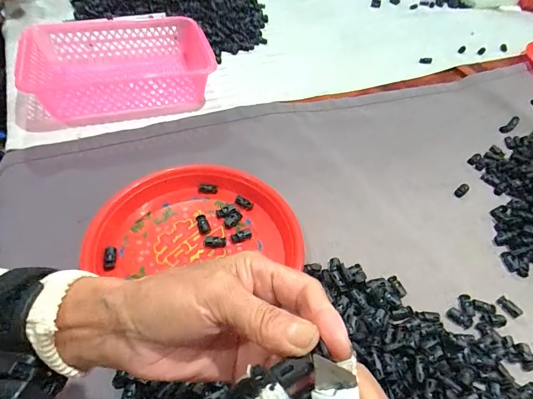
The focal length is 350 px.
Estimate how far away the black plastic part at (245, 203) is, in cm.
49.2
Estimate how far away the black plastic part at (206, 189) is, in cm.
50.4
